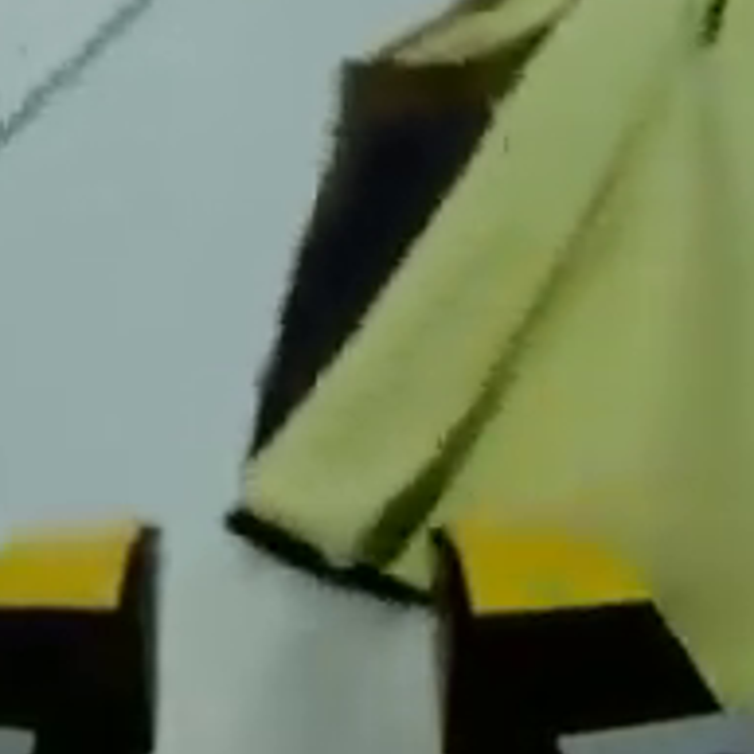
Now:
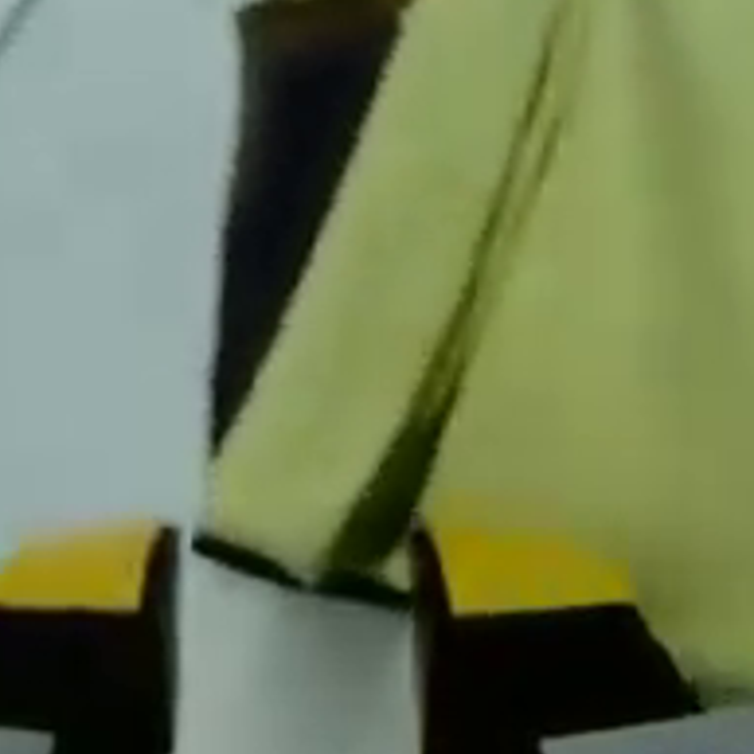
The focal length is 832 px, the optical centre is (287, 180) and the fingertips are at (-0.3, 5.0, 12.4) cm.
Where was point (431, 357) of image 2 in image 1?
[479, 388]
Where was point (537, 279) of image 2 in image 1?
[576, 344]
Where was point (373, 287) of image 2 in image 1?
[431, 325]
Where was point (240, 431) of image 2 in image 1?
[292, 425]
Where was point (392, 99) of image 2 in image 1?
[478, 171]
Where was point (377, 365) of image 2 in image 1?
[425, 388]
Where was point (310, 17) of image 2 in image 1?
[407, 87]
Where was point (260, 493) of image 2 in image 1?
[298, 484]
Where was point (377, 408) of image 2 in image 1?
[418, 426]
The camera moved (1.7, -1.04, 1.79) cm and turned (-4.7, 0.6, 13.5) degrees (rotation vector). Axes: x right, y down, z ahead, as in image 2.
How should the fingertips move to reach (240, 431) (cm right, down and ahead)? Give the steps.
In image 1: (292, 425)
Lens distortion: small
With the camera's turn undone = (292, 425) rotated by (4.7, -0.6, -13.5) degrees = (331, 346)
Disparity in x = 331 - 240 = 91 px
Pixels from centre = 331 - 287 = 44 px
Depth = (focal length × move right - pixels from centre × move ahead) / disparity = (832 × 1.7 - 44 × 1.79) / 91 = (1414.4 - 78.76) / 91 = 1335.64 / 91 = 14.7 cm
Right of the camera ≈ -0.9 cm
Down from the camera ≈ 4.6 cm
Offset = (right, down, depth) - fingertips = (-0.9, 4.6, 14.7) - (-0.3, 5.0, 12.4) = (-0.6, -0.4, 2.3) cm
Between the fingers? no
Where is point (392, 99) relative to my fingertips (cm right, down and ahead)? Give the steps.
In image 1: (478, 171)
Lens distortion: small
With the camera's turn undone = (478, 171) rotated by (4.7, -0.6, -13.5) degrees = (455, 60)
Disparity in x = 455 - 392 = 63 px
Pixels from centre = 455 - 287 = 168 px
Depth = (focal length × move right - pixels from centre × move ahead) / disparity = (832 × 1.7 - 168 × 1.79) / 63 = (1414.4 - 300.72) / 63 = 1113.68 / 63 = 17.7 cm
Right of the camera = (x - centre x) × depth / focal length = (392 - 287) × 17.7 / 832 = 2.2 cm
Down from the camera = (y - centre y) × depth / focal length = (99 - 180) × 17.7 / 832 = -1.7 cm
Offset = (right, down, depth) - fingertips = (2.2, -1.7, 17.7) - (-0.3, 5.0, 12.4) = (2.5, -6.7, 5.3) cm
Between the fingers? no
